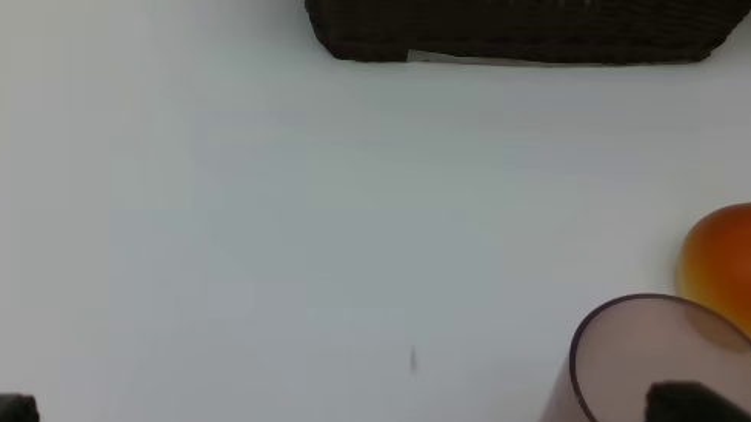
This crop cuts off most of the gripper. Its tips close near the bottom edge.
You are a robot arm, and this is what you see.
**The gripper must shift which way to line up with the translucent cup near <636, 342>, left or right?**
right

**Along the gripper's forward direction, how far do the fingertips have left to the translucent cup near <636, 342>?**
approximately 18.6 cm

